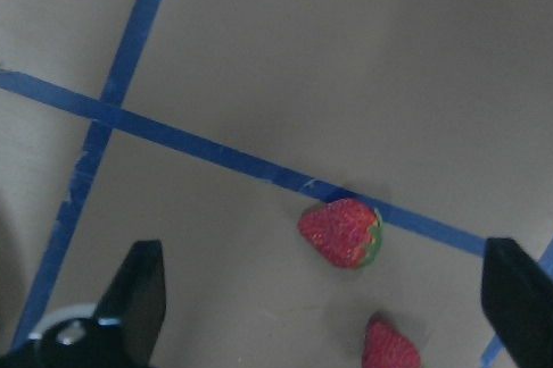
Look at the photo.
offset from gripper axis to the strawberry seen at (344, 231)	1.4 centimetres right, 2.3 centimetres down.
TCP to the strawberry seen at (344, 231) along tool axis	7.5 centimetres.
